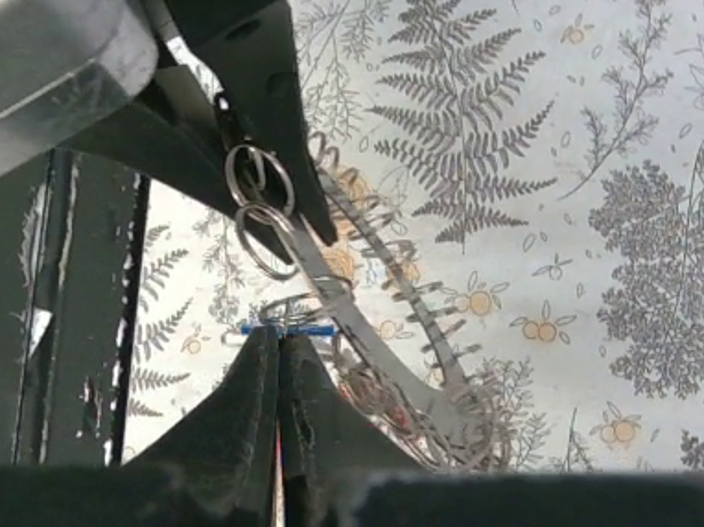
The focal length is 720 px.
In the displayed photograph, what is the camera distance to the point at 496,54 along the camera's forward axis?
0.412 meters

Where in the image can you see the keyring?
(411, 347)

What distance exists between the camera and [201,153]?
0.178 metres

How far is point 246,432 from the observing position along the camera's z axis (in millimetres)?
90

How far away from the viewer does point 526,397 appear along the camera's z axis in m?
0.383

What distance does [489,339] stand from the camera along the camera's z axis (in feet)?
1.280

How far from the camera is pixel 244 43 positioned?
0.145 meters

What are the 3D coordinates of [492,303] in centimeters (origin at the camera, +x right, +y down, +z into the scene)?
(7.4, 2.1, 39.3)

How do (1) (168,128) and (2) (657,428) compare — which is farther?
(2) (657,428)

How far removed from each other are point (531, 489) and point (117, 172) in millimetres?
432

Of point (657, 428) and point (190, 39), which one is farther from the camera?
point (657, 428)

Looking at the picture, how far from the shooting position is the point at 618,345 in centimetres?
38.1

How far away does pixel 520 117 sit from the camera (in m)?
0.405

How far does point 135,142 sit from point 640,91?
317 mm

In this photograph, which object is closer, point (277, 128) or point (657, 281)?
point (277, 128)

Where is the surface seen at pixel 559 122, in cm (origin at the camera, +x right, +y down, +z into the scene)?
(11.1, -7.6, 40.1)

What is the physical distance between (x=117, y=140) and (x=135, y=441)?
0.958 ft

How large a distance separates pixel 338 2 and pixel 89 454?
305 mm
